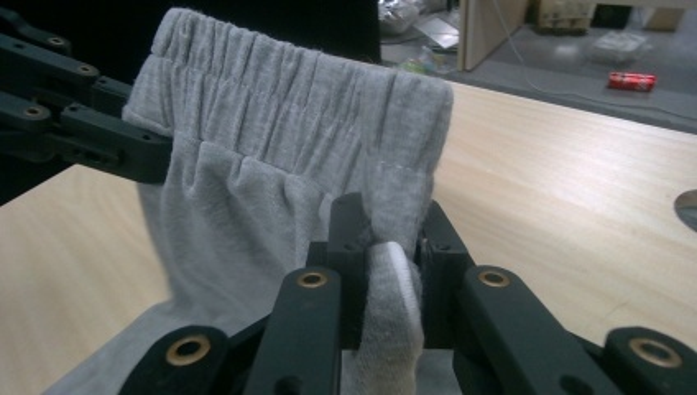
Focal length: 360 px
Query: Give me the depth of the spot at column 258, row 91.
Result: The camera is 14 centimetres from the spot at column 258, row 91.
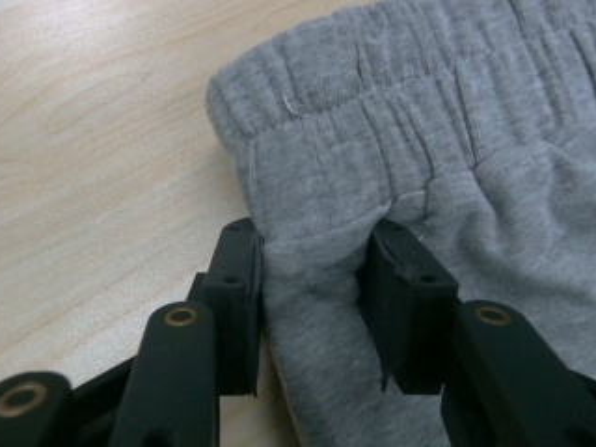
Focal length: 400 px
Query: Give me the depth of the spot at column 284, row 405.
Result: The camera is 10 centimetres from the spot at column 284, row 405.
